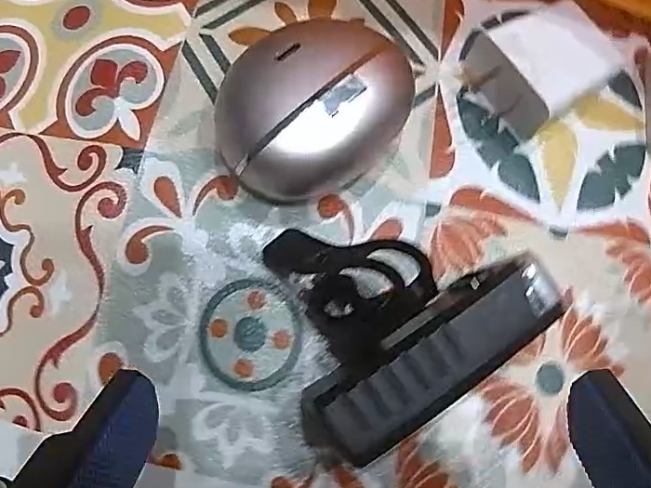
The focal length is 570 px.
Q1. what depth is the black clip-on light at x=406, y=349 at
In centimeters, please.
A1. 13.5 centimeters

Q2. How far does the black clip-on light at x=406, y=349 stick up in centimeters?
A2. 2.9 centimeters

